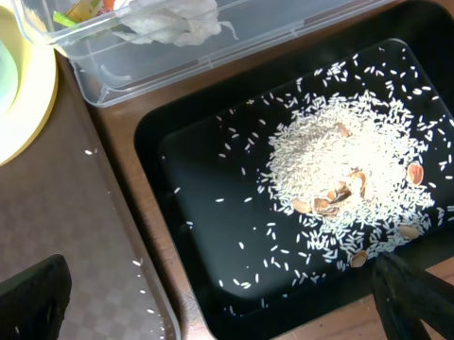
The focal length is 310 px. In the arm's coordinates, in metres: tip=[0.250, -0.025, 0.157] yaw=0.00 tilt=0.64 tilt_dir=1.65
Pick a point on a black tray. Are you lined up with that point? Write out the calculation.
Black tray: pixel (181, 135)
Where the gripper would land if lowered vertically: (226, 252)
Offset right in the picture: about -0.040 m
Offset up in the picture: about 0.101 m
Picture right, in the arm's axes = (cos(yaw), sin(yaw)) = (cos(0.00), sin(0.00)) = (1.000, 0.000)
Picture up, in the arm's axes = (-sin(yaw), cos(yaw)) = (0.000, 1.000)
Move = offset right * picture right + offset up * picture up = -0.040 * (1.000, 0.000) + 0.101 * (0.000, 1.000) = (-0.040, 0.101) m
New position = tip + move = (0.250, -0.025) + (-0.040, 0.101) = (0.210, 0.076) m
Distance to move = sqrt((-0.040)^2 + 0.101^2) = 0.109 m
Lined up (within 0.02 m)? 0.109 >= 0.02, so no
